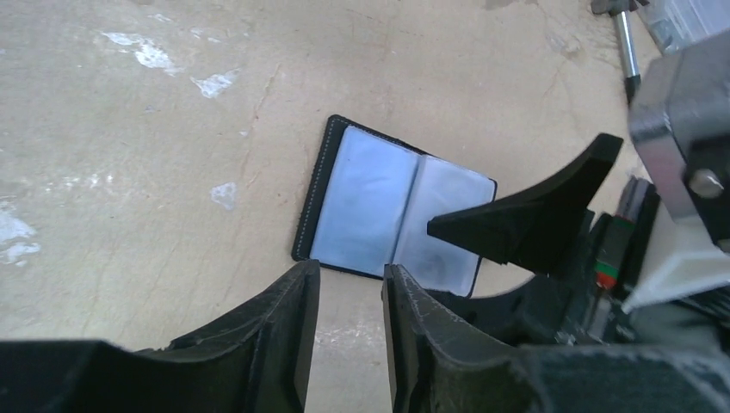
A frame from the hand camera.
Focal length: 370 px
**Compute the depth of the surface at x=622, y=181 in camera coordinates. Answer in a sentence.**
The z-distance from the camera to the surface at x=622, y=181 is 39.3 cm.

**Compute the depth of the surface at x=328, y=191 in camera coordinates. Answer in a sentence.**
The z-distance from the camera to the surface at x=328, y=191 is 25.6 cm.

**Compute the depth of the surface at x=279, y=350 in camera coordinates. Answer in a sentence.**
The z-distance from the camera to the surface at x=279, y=350 is 9.0 cm.

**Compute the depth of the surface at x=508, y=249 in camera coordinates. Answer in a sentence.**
The z-distance from the camera to the surface at x=508, y=249 is 22.2 cm.

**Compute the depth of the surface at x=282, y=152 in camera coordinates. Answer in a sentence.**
The z-distance from the camera to the surface at x=282, y=152 is 25.3 cm.

